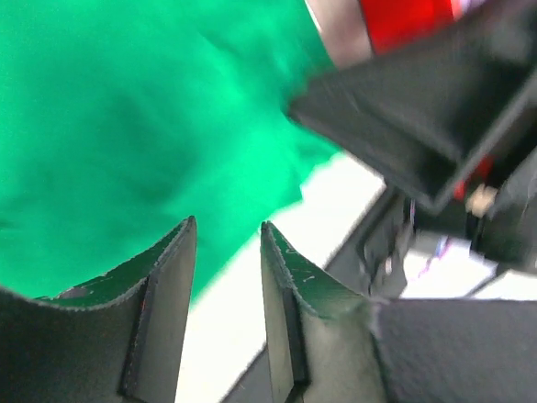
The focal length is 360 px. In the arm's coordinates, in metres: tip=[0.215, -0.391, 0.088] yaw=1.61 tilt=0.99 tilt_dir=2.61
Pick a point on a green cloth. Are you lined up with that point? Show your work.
Green cloth: pixel (121, 92)
Where the gripper would land, going straight down: (157, 207)
Offset right in the image ≈ -0.022 m
Offset up in the image ≈ 0.060 m
Image right, in the arm's axes = (cos(yaw), sin(yaw)) = (cos(1.61), sin(1.61)) = (-0.039, 0.999)
Image up, in the arm's axes = (-sin(yaw), cos(yaw)) = (-0.999, -0.039)
Move = offset right * image right + offset up * image up = -0.022 * (-0.039, 0.999) + 0.060 * (-0.999, -0.039) = (-0.059, -0.024) m
Goal = tip + move = (0.215, -0.391) + (-0.059, -0.024) = (0.156, -0.415) m
Length of the move = sqrt((-0.059)^2 + (-0.024)^2) = 0.064 m
Lined up (within 0.02 m)? 0.064 >= 0.02, so no
